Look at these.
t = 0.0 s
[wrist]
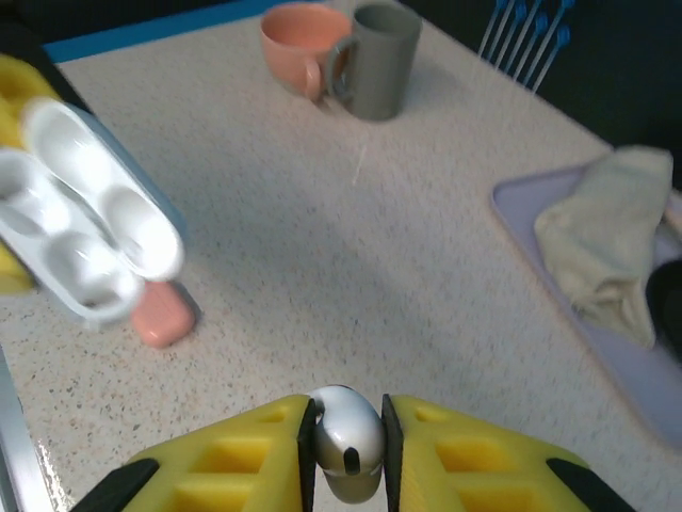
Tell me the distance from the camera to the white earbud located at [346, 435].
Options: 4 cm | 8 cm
8 cm
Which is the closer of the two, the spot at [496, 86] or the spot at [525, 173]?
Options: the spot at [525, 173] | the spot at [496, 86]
the spot at [525, 173]
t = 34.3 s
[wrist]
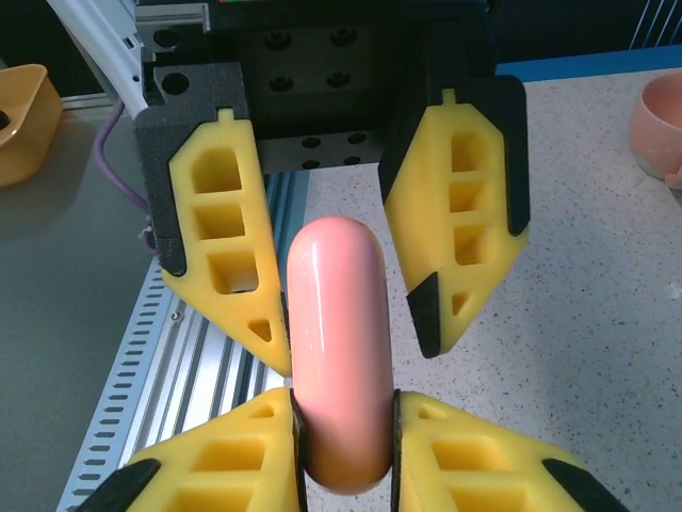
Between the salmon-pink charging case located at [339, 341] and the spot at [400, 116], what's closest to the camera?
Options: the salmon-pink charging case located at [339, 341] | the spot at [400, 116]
the salmon-pink charging case located at [339, 341]
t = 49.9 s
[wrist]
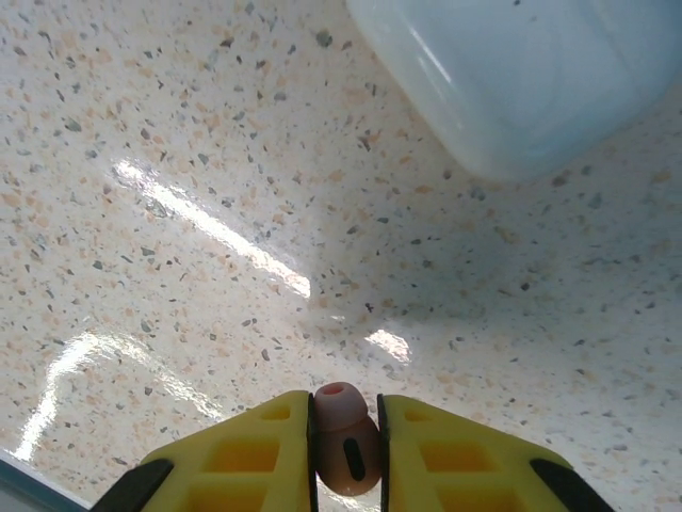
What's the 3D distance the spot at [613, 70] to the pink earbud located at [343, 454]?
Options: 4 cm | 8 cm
8 cm
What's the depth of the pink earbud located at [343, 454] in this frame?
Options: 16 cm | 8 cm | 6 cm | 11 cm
8 cm
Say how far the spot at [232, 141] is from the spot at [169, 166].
2 cm
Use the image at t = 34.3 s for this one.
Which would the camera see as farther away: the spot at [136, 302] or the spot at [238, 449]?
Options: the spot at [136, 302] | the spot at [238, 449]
the spot at [136, 302]
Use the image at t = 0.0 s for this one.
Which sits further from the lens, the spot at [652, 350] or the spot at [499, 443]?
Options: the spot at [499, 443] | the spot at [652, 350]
the spot at [652, 350]
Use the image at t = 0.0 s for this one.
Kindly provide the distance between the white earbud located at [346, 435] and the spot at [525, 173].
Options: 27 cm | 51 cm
51 cm
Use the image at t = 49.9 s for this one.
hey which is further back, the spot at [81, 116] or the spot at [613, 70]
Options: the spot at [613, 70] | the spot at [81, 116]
the spot at [81, 116]
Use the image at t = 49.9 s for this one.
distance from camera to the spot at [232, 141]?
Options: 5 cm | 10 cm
10 cm
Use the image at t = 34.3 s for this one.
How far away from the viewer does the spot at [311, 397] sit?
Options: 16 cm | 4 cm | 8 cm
8 cm
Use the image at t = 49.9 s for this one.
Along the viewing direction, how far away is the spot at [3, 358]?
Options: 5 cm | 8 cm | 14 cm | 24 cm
14 cm
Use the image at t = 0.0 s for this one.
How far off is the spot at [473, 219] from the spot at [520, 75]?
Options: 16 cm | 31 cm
31 cm
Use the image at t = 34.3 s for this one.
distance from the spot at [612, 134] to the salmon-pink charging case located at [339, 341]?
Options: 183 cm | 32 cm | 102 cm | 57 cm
57 cm
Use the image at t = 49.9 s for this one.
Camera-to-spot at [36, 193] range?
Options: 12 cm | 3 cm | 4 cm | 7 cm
12 cm
